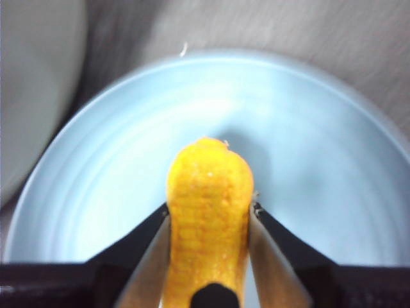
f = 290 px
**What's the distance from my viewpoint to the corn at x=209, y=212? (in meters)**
~0.112 meters

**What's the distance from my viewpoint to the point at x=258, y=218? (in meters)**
~0.112 meters

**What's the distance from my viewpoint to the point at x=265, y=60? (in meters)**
~0.138 meters

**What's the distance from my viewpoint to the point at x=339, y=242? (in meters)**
~0.139 meters

